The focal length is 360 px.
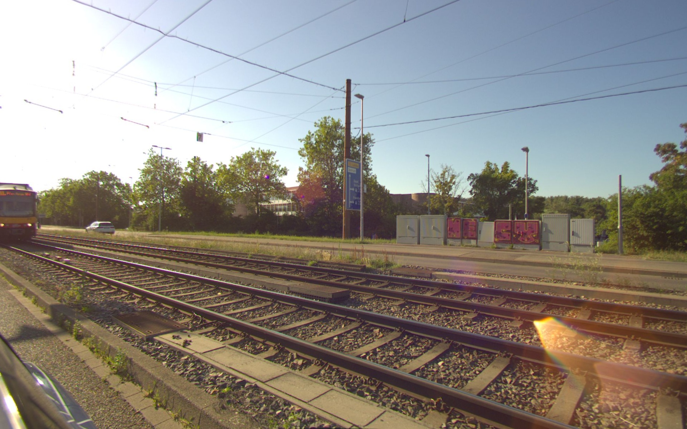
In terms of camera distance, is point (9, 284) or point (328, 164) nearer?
point (9, 284)

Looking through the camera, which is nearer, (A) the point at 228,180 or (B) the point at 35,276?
(B) the point at 35,276

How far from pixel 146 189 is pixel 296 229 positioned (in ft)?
104

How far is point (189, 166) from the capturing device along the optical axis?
5360 centimetres

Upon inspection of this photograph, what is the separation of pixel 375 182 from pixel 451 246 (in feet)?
90.6

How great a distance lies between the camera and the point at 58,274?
994cm

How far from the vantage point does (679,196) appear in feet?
47.6

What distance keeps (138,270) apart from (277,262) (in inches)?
168

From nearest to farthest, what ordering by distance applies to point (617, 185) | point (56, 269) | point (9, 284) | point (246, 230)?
point (9, 284) < point (56, 269) < point (617, 185) < point (246, 230)

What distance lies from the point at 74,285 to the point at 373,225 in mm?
33078

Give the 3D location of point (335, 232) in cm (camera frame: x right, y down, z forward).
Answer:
(-31, 209, 4078)

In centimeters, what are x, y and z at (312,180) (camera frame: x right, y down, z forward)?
(-315, -400, 4415)

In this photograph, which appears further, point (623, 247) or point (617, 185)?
point (623, 247)

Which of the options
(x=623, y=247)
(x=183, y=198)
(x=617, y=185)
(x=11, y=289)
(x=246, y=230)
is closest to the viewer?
(x=11, y=289)

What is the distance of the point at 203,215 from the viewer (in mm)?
55538

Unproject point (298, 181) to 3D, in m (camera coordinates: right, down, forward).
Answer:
(-5.20, -4.08, 46.86)

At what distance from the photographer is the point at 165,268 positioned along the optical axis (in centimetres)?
1111

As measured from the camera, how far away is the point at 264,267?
1170 centimetres

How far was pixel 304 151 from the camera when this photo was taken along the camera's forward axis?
148 ft

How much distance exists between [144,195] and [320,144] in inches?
1373

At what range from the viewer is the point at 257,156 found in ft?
164

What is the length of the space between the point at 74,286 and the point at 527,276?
1050 centimetres

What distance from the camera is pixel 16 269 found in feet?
34.3
